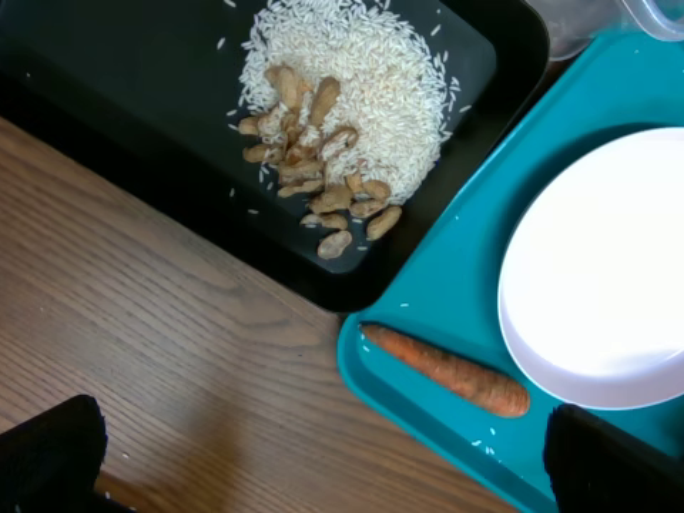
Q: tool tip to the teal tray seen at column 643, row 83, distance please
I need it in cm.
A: 29.3 centimeters
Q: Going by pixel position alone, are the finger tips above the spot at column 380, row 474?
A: yes
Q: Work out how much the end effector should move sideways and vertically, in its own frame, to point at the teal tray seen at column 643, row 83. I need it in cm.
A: right: 18.8 centimeters, up: 4.5 centimeters
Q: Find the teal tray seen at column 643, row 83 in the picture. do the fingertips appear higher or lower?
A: lower
